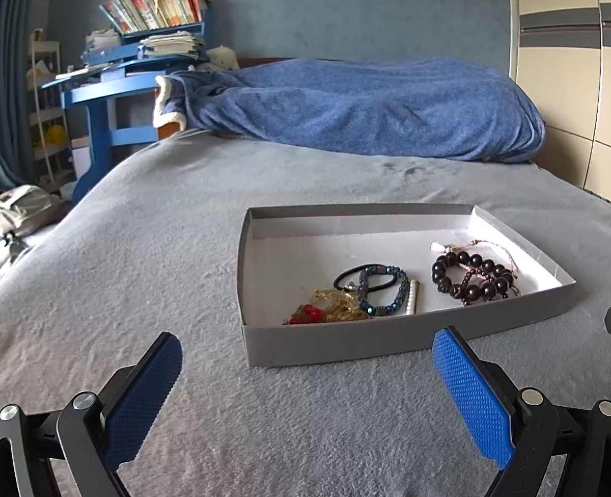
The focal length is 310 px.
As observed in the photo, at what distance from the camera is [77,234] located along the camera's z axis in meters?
0.319

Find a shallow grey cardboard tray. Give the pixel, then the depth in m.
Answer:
(338, 344), 0.182 m

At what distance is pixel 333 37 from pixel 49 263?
175.4 centimetres

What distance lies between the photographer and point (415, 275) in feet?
0.942

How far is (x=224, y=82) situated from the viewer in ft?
3.581

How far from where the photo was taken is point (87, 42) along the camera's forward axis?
1172 mm

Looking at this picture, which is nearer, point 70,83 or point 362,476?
point 362,476

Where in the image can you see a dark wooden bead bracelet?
(471, 278)

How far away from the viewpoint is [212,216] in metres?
0.402

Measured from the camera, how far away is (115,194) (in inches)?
17.68

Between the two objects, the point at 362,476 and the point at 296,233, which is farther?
the point at 296,233

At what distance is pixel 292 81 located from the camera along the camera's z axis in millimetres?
1099

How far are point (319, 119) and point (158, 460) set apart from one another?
973 mm

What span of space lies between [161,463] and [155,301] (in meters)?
0.146

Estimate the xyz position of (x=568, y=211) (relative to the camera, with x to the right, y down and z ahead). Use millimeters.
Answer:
(587, -80, 515)

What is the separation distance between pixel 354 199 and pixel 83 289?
1.305 ft

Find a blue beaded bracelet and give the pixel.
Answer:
[385, 291]

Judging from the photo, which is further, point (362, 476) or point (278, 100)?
point (278, 100)

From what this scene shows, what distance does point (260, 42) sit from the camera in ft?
4.807

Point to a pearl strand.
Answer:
(412, 297)

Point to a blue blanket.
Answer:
(359, 112)

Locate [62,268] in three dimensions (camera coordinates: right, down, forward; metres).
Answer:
(-0.254, 0.021, 0.256)
